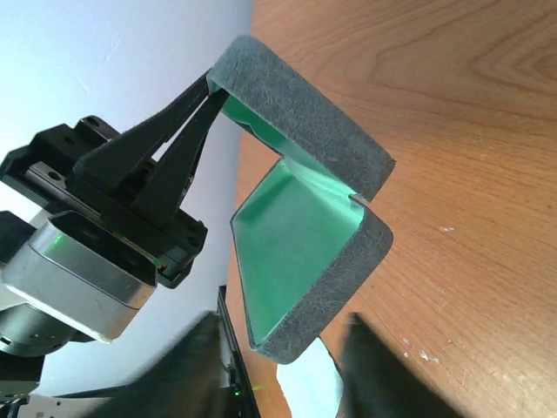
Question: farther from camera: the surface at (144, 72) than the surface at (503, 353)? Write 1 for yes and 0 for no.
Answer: 1

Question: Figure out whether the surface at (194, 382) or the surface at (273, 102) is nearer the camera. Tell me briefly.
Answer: The surface at (194, 382) is the nearer one.

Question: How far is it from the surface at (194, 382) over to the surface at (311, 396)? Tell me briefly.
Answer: 343 millimeters or so.

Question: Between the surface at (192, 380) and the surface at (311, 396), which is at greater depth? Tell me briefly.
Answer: It's the surface at (311, 396).

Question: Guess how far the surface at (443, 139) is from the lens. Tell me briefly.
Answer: It's 193 millimeters away.

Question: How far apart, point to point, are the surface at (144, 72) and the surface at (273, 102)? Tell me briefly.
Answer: Just about 639 millimeters.

